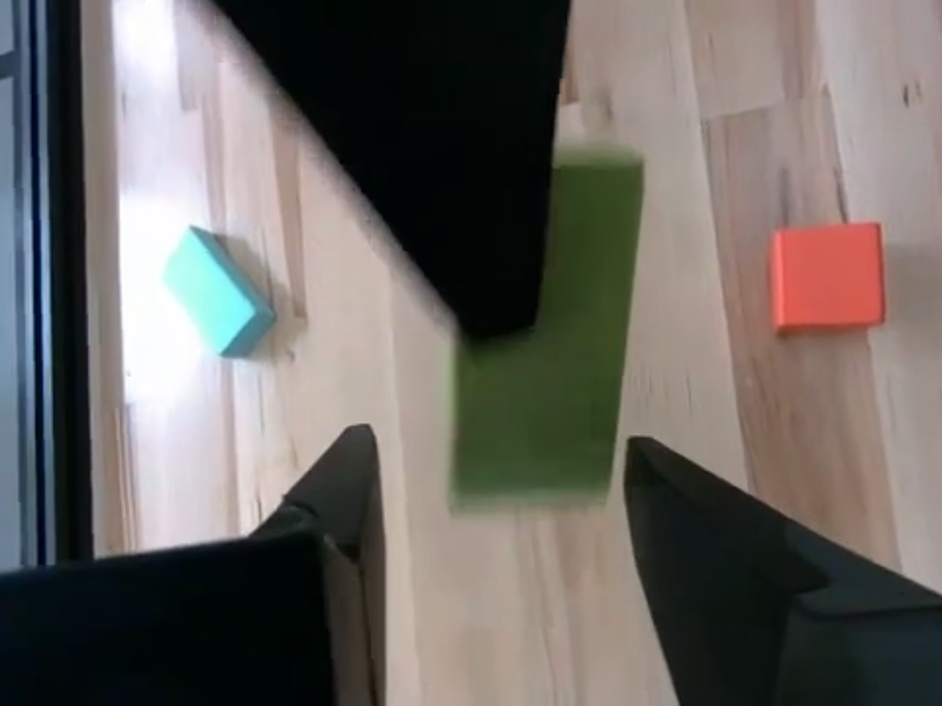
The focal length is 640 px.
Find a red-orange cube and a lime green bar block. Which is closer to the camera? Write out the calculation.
Red-orange cube: pixel (825, 257), depth ≈ 18.6 cm
Lime green bar block: pixel (538, 383), depth ≈ 9.5 cm
Comparison: 9.5 < 18.6
Answer: lime green bar block
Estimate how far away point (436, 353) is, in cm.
26.1
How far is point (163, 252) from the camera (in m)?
0.317
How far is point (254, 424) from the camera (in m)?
0.290
